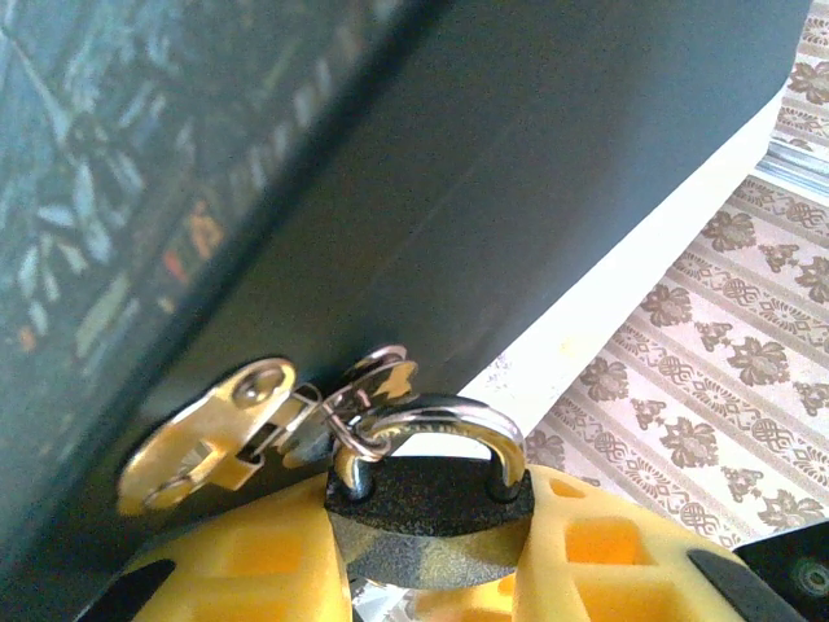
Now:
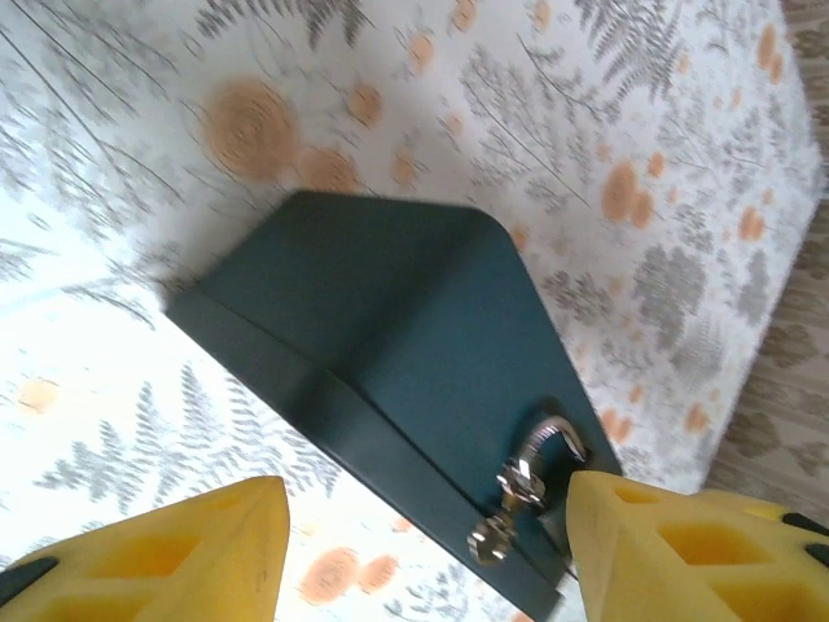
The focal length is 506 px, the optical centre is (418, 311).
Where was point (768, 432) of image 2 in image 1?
[620, 381]
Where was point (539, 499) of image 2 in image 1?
moved
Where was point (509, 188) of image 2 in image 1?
out of view
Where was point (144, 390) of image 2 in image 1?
out of view
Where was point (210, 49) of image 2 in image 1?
out of view
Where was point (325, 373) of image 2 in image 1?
moved
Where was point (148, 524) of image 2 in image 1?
on the gripper
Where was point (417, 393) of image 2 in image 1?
out of view
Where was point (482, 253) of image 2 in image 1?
moved
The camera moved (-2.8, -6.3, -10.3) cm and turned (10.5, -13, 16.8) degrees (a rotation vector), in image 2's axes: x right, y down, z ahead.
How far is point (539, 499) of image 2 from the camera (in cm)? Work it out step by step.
In image 1: it moved, so can't triangulate
Estimated depth ≈ 17.1 cm
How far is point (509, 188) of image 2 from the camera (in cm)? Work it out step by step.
In image 1: out of view, so can't triangulate
Estimated depth ≈ 31.5 cm
